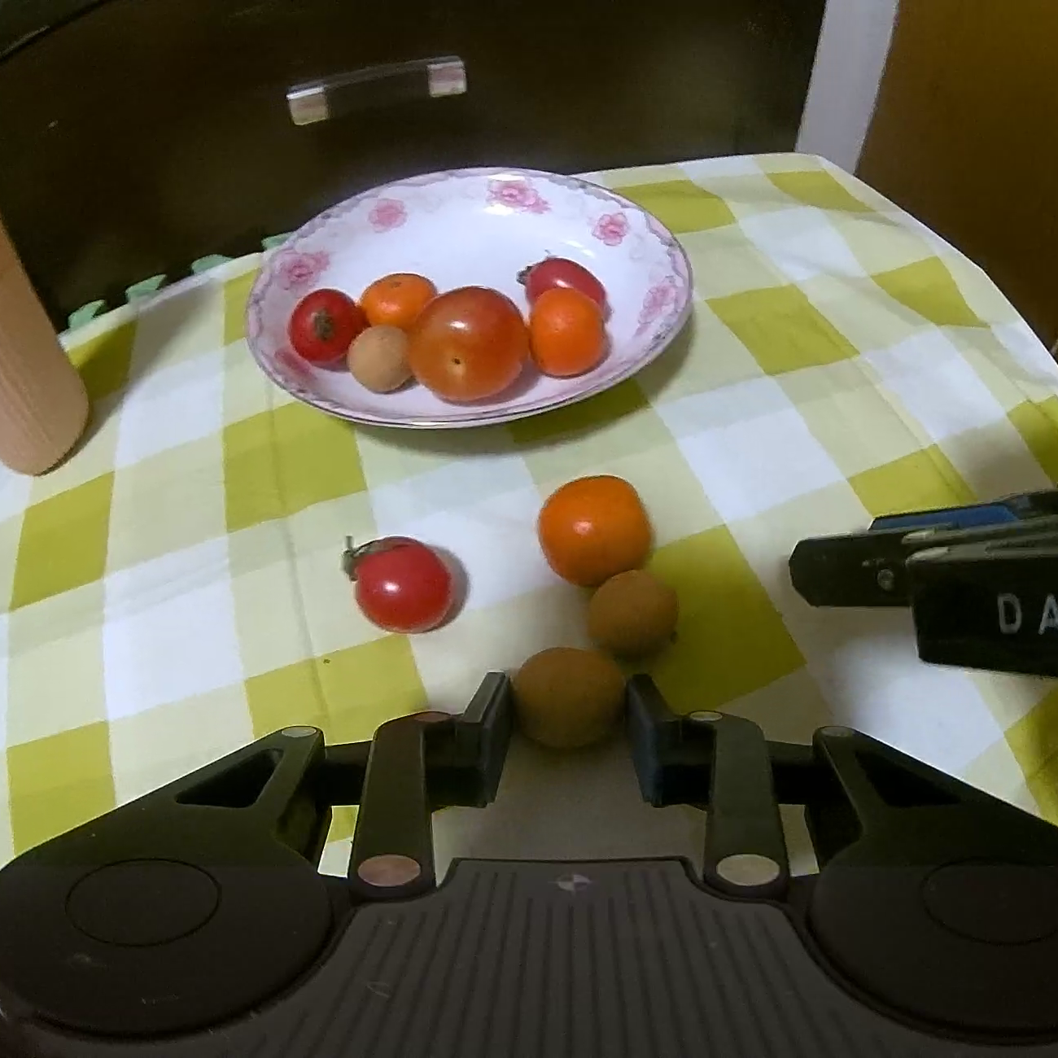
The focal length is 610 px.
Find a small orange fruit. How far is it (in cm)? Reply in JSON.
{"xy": [594, 526], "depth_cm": 17.6}
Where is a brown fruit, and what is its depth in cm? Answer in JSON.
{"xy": [566, 692], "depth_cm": 14.5}
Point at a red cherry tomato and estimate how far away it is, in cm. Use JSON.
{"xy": [327, 317], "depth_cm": 20.0}
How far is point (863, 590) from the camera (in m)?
0.145
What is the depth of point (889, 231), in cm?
30.1
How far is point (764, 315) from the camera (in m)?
0.267
